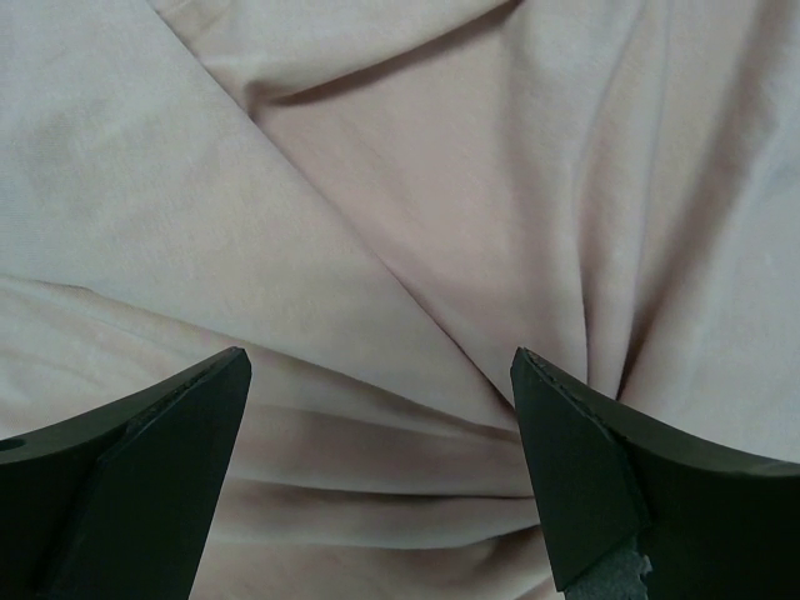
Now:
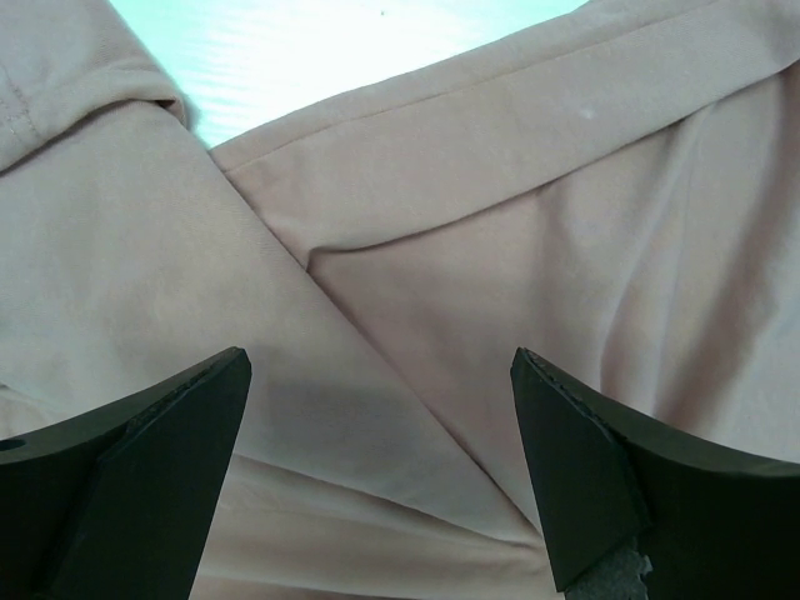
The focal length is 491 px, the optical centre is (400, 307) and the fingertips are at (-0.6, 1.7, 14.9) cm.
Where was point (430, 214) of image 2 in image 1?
[377, 42]
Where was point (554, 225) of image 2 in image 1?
[518, 57]
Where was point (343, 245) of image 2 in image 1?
[283, 81]
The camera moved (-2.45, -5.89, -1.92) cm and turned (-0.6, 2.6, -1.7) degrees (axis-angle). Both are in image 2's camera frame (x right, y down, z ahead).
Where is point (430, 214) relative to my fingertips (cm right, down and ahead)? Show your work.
Match in image 1: (377, 42)
Lens distortion: small
Corrected for the turn = (377, 42) rotated by (0.6, -2.6, 1.7) degrees = (362, 34)
Disparity in y = 34 − 214 = -180 px
Pixels from centre = 34 − 307 = -273 px
Depth = (focal length × move down − pixels from centre × move ahead) / disparity = (491 × (-5.89) − (-273) × (-1.92)) / (-180) = (-2891.99 − 524.16) / (-180) = -3416.15 / (-180) = 19.0 cm
Right of the camera = (x − centre x) × depth / focal length = (430 − 400) × 19.0 / 491 = 1.2 cm
Down from the camera = (y − centre y) × depth / focal length = (214 − 307) × 19.0 / 491 = -3.6 cm
Offset = (right, down, depth) − fingertips = (1.2, -3.6, 19.0) − (-0.6, 1.7, 14.9) = (1.8, -5.3, 4.1) cm
Between the fingers? no
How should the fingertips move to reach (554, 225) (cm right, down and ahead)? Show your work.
Match in image 1: (518, 57)
Lens distortion: small
Corrected for the turn = (518, 57) rotated by (0.6, -2.6, 1.7) degrees = (503, 56)
Disparity in y = 56 − 225 = -169 px
Pixels from centre = 56 − 307 = -251 px
Depth = (focal length × move down − pixels from centre × move ahead) / disparity = (491 × (-5.89) − (-251) × (-1.92)) / (-169) = (-2891.99 − 481.92) / (-169) = -3373.91 / (-169) = 20.0 cm
Right of the camera = (x − centre x) × depth / focal length = (554 − 400) × 20.0 / 491 = 6.3 cm
Down from the camera = (y − centre y) × depth / focal length = (225 − 307) × 20.0 / 491 = -3.3 cm
Offset = (right, down, depth) − fingertips = (6.3, -3.3, 20.0) − (-0.6, 1.7, 14.9) = (6.9, -5.0, 5.1) cm
Between the fingers? no
